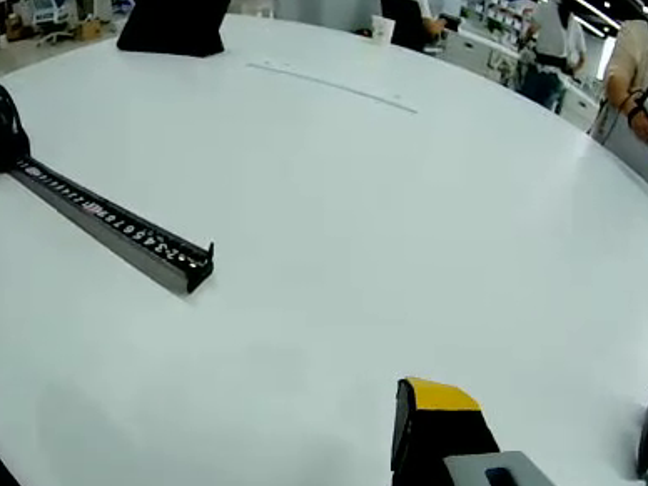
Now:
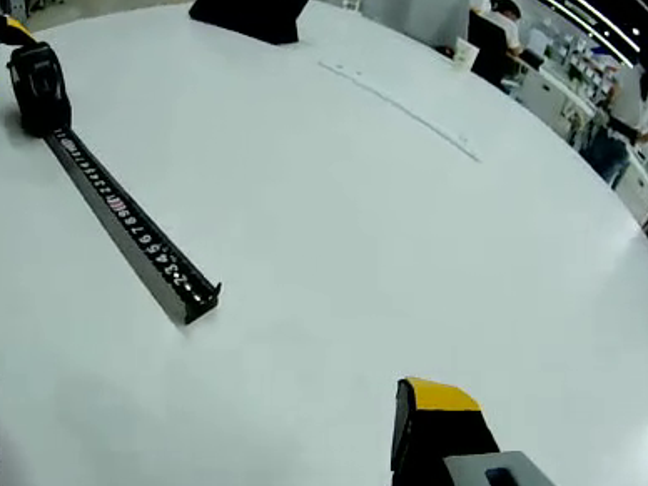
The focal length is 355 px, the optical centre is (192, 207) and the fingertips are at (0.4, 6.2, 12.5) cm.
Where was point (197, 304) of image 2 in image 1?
[195, 270]
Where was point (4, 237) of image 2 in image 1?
out of view
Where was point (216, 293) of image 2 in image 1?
[210, 255]
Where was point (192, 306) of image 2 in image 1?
[191, 273]
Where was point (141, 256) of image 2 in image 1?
[127, 245]
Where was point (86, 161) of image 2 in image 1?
[53, 180]
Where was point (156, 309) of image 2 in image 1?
[154, 287]
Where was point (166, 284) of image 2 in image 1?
[159, 261]
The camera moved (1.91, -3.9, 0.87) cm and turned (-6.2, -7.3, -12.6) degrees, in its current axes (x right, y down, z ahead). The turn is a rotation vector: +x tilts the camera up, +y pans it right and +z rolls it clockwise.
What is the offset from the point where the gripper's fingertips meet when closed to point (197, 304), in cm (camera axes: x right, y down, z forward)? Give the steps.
In image 1: (195, 270)
Lens distortion: small
Without the rotation = (195, 270) rotated by (6.2, 7.3, 12.6) degrees = (230, 236)
Parallax in y = 236 - 304 = -68 px
Pixels from centre = 236 - 207 = 29 px
Depth = (focal length · move down - pixels from centre · move ahead) / parallax = (355 · (-3.9) - 29 · 0.87) / (-68) = (-1384.5 - 25.23) / (-68) = -1409.73 / (-68) = 20.7 cm
Right of the camera = (x - centre x) · depth / focal length = (197 - 192) · 20.7 / 355 = 0.3 cm
Down from the camera = (y - centre y) · depth / focal length = (304 - 207) · 20.7 / 355 = 5.7 cm
Offset = (right, down, depth) - fingertips = (0.3, 5.7, 20.7) - (0.4, 6.2, 12.5) = (-0.1, -0.5, 8.2) cm
Between the fingers? no
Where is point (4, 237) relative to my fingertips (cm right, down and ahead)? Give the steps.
In image 1: out of view, so can't triangulate
Estimated depth ≈ 24.1 cm
Right of the camera ≈ -14.2 cm
Down from the camera ≈ 2.3 cm
Offset = (right, down, depth) - fingertips = (-14.2, 2.3, 24.1) - (0.4, 6.2, 12.5) = (-14.6, -3.9, 11.6) cm
Between the fingers? no
